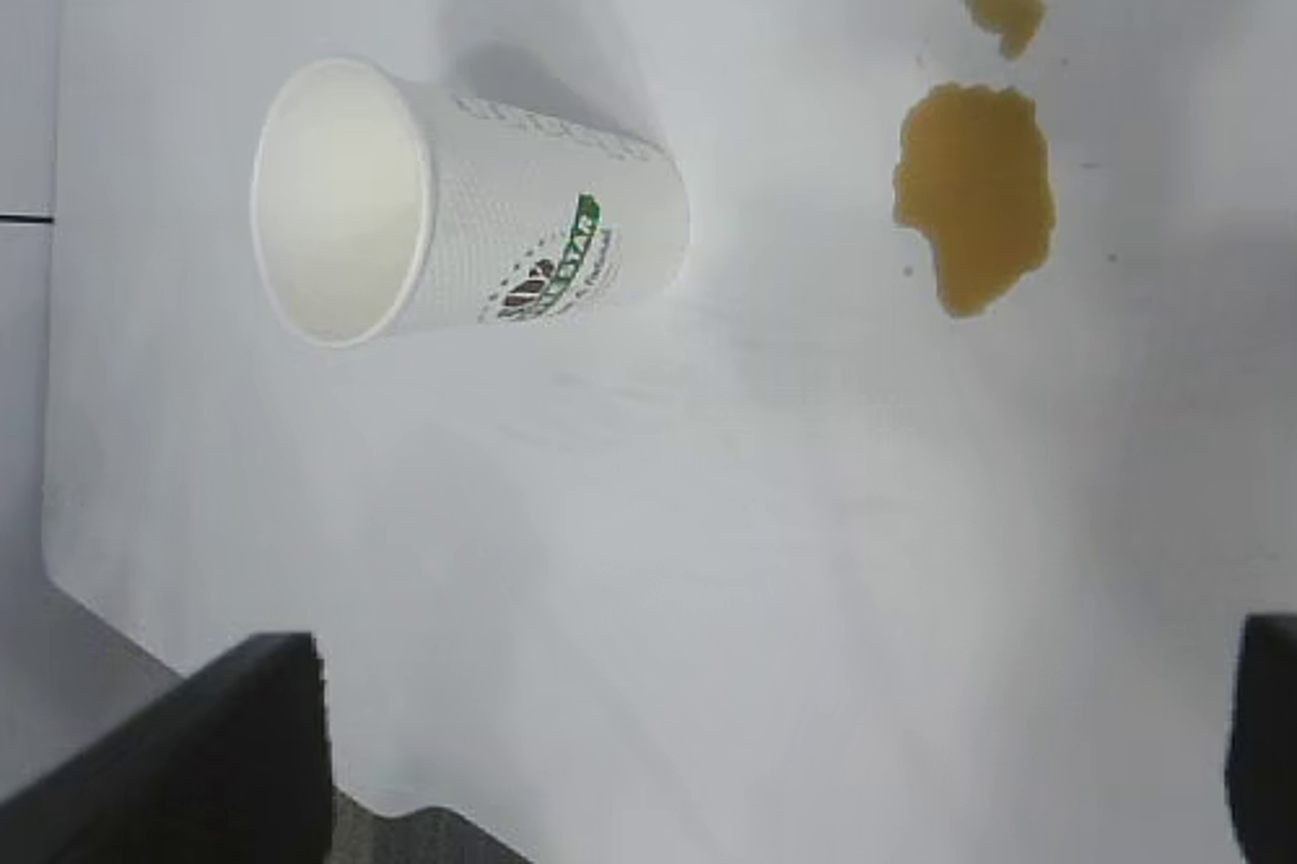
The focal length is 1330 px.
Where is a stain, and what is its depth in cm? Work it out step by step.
Location: (974, 190)
Opposite edges: (975, 86), (975, 312)
Apparent size = 312 - 86 = 226 px
True size ≈ 6.2 cm
Distance = focal length × true size / apparent size = 1330 × 6.2 / 226 = 36.5 cm
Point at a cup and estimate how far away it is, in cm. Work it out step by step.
Location: (369, 221)
Opposite edges: (252, 213), (666, 158)
Apparent size = √((666 - 252)² + (213 - 158)²) = 418 px
True size ≈ 12.9 cm
Distance = focal length × true size / apparent size = 1330 × 12.9 / 418 = 41.0 cm
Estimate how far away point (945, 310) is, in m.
0.37
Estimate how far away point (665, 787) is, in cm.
43.8
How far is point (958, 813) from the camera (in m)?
0.37
